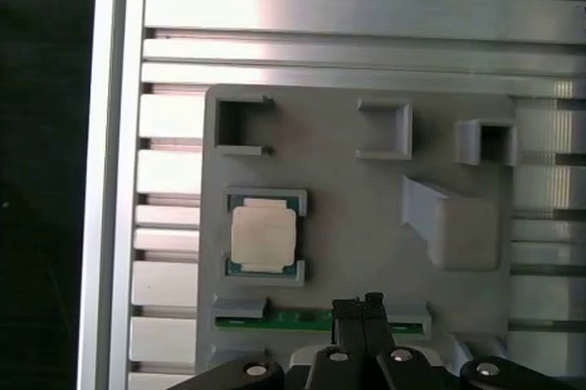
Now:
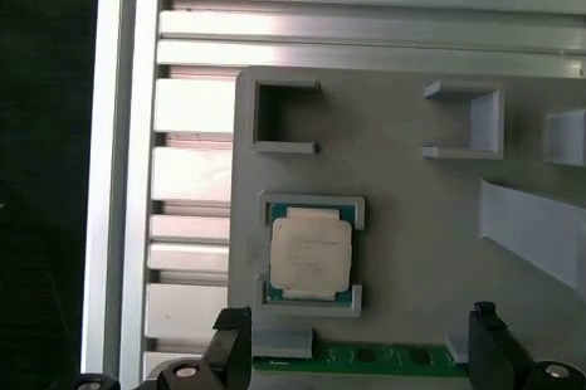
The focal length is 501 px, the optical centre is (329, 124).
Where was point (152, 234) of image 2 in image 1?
[138, 221]
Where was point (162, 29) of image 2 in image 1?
[146, 54]
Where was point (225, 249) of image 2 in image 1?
[196, 233]
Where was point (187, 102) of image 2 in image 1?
[166, 113]
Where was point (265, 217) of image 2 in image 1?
[227, 206]
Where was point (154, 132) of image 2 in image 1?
[139, 138]
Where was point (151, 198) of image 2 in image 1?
[137, 191]
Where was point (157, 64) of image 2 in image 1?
[142, 82]
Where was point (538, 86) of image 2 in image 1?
[451, 100]
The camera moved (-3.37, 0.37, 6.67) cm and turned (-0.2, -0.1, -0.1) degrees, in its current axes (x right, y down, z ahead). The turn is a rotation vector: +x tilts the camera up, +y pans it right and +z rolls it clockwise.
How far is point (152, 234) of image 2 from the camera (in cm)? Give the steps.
Same point in image 1: (138, 221)
Lens distortion: small
With the camera's turn undone = (138, 221) rotated by (0.2, 0.1, 0.1) degrees = (139, 219)
Parallax in y = 219 - 234 = -15 px
Pixels from centre = 219 - 124 = 95 px
Depth = (focal length × move down - pixels from centre × move ahead) / parallax = (501 × 0.37 - 95 × 6.67) / (-15) = (185.37 - 633.65) / (-15) = -448.28 / (-15) = 29.9 cm
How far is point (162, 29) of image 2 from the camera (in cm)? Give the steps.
Same point in image 1: (146, 54)
Lens distortion: small
With the camera's turn undone = (146, 54) rotated by (0.2, 0.1, 0.1) degrees = (147, 52)
Parallax in y = 52 - 29 = 23 px
Pixels from centre = 52 - 124 = -72 px
Depth = (focal length × move down - pixels from centre × move ahead) / parallax = (501 × 0.37 - (-72) × 6.67) / 23 = (185.37 - (-480.24)) / 23 = 665.61 / 23 = 28.9 cm
